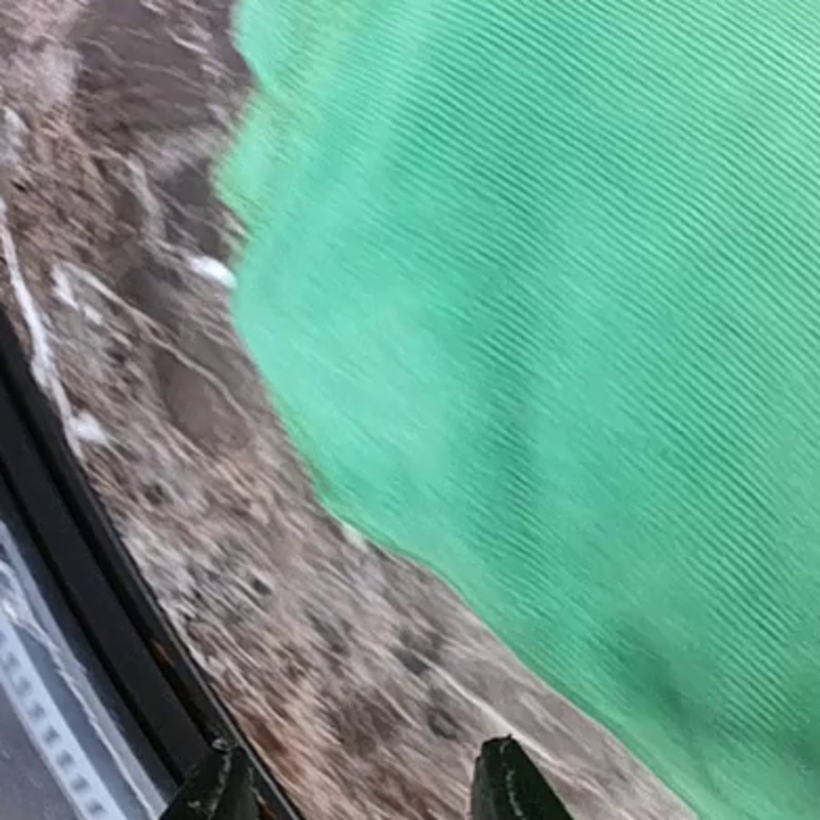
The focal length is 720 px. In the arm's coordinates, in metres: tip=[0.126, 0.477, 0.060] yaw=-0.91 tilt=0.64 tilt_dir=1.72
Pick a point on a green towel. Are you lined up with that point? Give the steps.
Green towel: pixel (644, 301)
Where the gripper would land if lowered straight down: (497, 644)
Gap right in the image ≈ 0.028 m
Gap up in the image ≈ 0.066 m
Image right, in the arm's axes = (cos(yaw), sin(yaw)) = (cos(-0.91), sin(-0.91)) = (0.614, -0.790)
Image up, in the arm's axes = (-sin(yaw), cos(yaw)) = (0.790, 0.614)
Move = gap right × image right + gap up × image up = 0.028 × (0.614, -0.790) + 0.066 × (0.790, 0.614) = (0.069, 0.018) m
Target = tip + move = (0.126, 0.477) + (0.069, 0.018) = (0.195, 0.495) m
Distance to move = √(0.069² + 0.018²) = 0.071 m
Lined up (within 0.02 m)? 0.071 ≥ 0.02, so no
